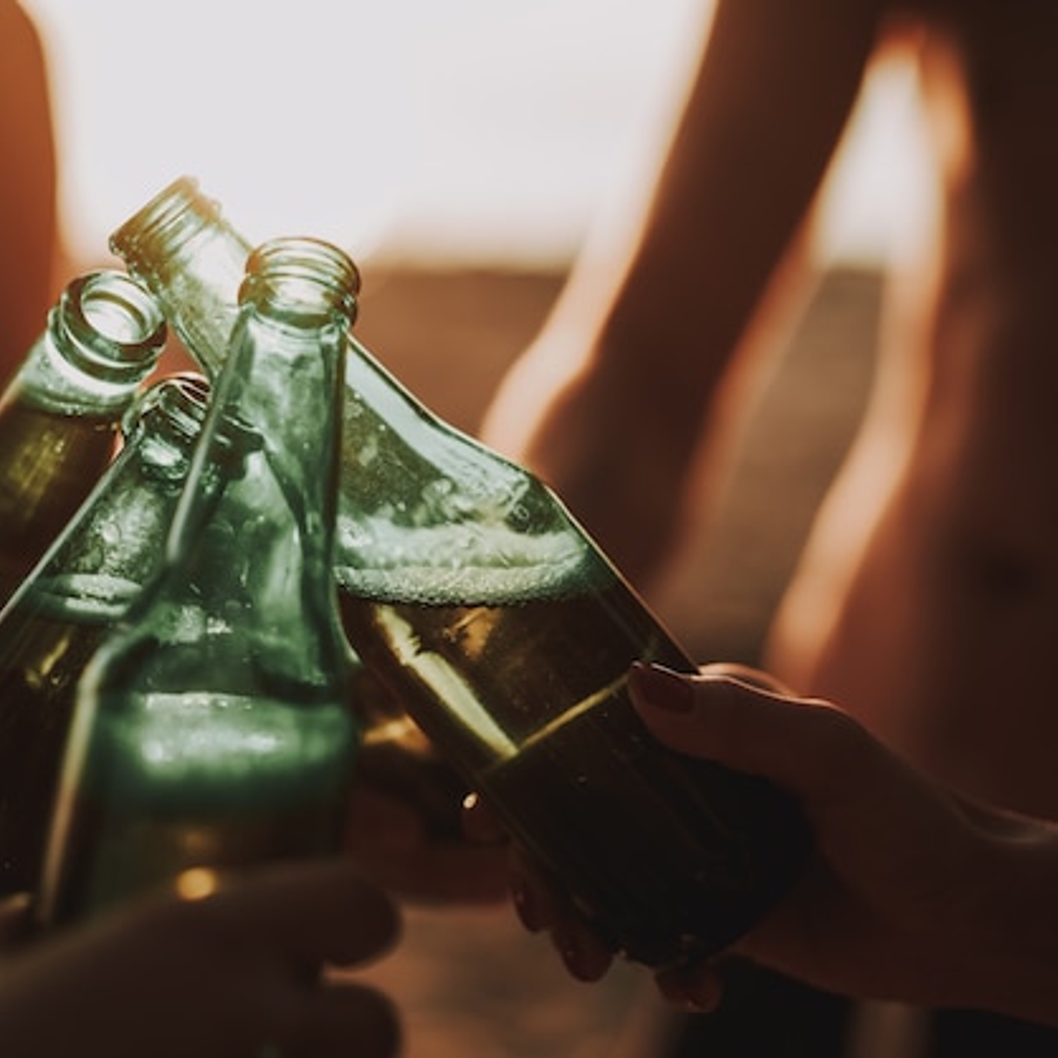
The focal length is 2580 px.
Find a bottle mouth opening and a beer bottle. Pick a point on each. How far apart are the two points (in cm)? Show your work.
Bottle mouth opening: at (302, 277), depth ≈ 55.8 cm
Beer bottle: at (507, 641), depth ≈ 59.9 cm
Gap in the image plane ≈ 9.4 cm
Depth gap = 59.9 - 55.8 = 4.1 cm
Straight-line distance = √(gap in the image plane² + depth gap²) = √(9.4² + 4.1²) = 10.3 cm
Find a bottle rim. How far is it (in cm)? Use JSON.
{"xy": [112, 322], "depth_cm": 62.3}
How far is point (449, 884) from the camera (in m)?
0.78
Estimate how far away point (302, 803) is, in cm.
48.4
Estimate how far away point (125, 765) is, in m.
0.48
